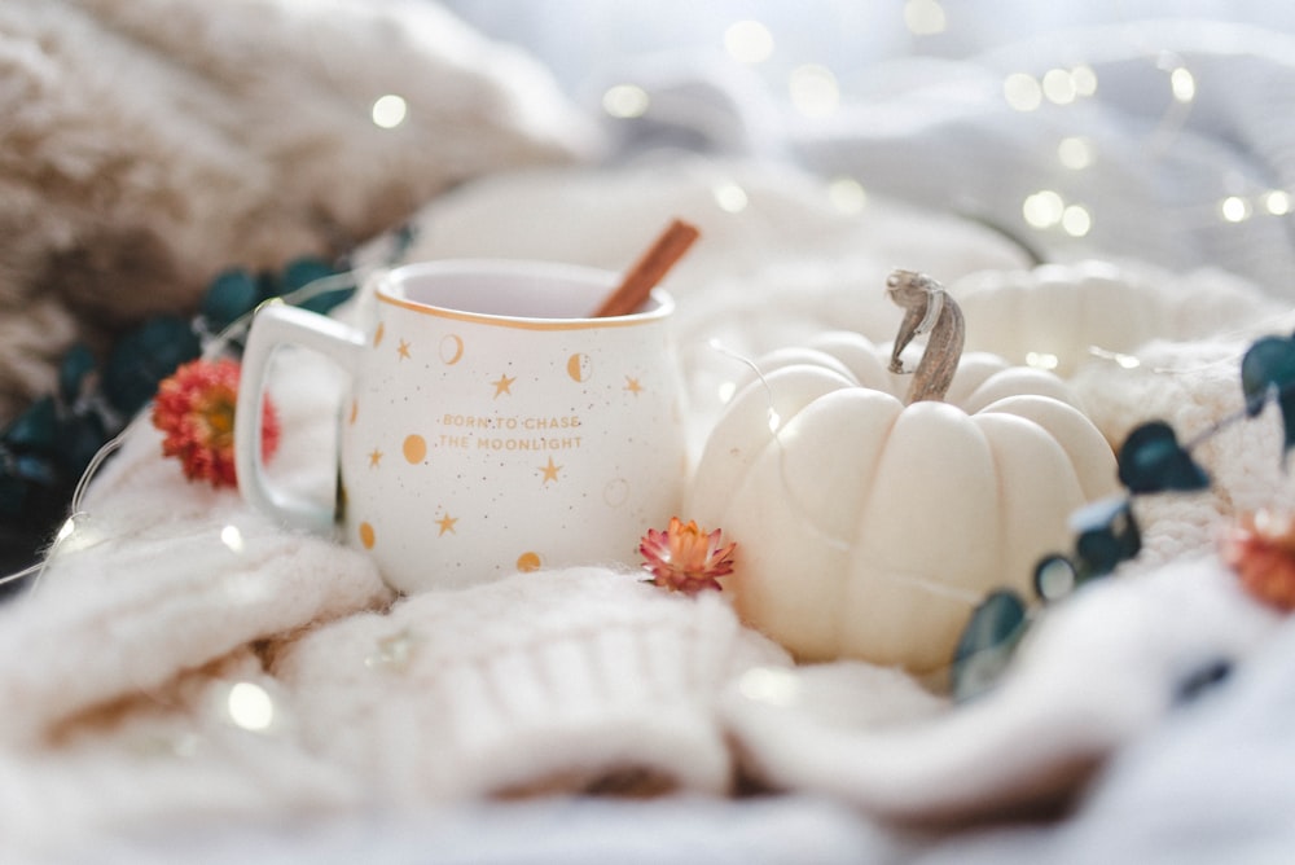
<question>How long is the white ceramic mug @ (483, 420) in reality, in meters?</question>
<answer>approx. 0.119 m</answer>
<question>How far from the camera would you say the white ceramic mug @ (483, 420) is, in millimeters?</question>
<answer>approx. 397 mm</answer>
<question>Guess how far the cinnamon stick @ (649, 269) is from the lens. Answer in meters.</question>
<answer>approx. 0.440 m</answer>
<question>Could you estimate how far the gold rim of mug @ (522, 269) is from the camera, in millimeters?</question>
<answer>approx. 463 mm</answer>
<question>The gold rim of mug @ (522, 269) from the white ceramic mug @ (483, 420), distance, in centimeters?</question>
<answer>approx. 8.1 cm</answer>
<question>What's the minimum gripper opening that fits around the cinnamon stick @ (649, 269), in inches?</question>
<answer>approx. 0.3 in</answer>
